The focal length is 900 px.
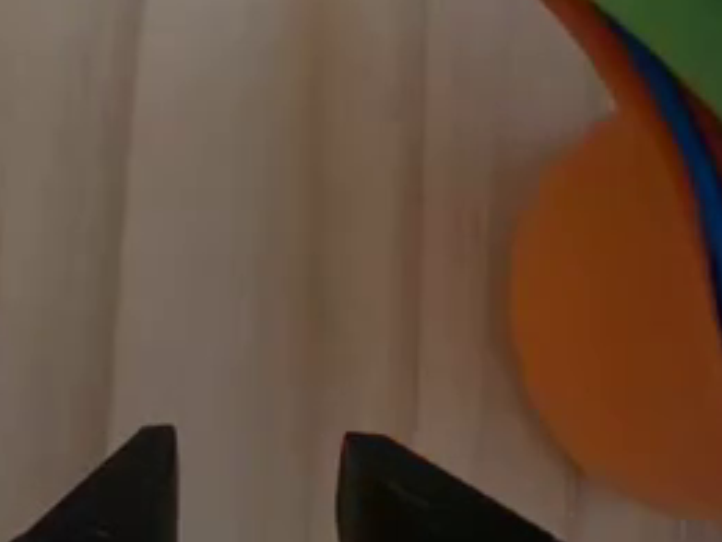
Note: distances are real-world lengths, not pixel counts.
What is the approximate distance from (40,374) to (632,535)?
121 millimetres

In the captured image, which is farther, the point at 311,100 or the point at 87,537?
the point at 311,100

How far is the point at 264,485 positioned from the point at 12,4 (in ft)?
0.299

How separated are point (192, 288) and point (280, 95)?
0.039 m

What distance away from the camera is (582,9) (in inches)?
4.60

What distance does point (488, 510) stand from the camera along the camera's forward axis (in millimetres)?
84

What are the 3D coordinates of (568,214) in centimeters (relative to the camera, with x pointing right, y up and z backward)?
(3.4, 0.9, -16.3)

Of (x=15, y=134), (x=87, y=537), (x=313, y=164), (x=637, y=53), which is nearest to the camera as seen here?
(x=87, y=537)

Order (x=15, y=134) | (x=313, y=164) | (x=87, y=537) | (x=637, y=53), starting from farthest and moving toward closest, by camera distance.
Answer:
1. (x=313, y=164)
2. (x=15, y=134)
3. (x=637, y=53)
4. (x=87, y=537)

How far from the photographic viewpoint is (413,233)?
6.78 inches

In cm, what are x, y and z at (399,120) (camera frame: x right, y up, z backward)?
(0.6, 2.8, -17.4)

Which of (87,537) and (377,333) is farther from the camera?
(377,333)

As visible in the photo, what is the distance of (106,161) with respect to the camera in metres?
0.146

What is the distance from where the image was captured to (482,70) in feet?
0.606

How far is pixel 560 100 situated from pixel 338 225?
0.057 meters

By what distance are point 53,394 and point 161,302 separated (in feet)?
0.077

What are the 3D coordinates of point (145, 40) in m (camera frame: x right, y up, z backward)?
(-0.037, 0.040, -0.152)

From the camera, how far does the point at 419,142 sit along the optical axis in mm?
176

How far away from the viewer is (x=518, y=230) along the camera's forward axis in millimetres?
183

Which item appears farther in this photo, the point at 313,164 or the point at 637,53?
the point at 313,164

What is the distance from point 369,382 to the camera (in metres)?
0.164

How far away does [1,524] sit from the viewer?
130 mm
